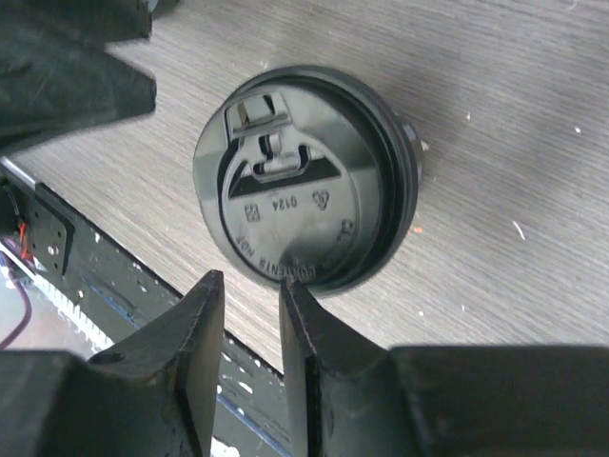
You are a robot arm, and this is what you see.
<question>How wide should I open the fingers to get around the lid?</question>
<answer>0.080 m</answer>
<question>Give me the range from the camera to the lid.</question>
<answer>0.141 m</answer>
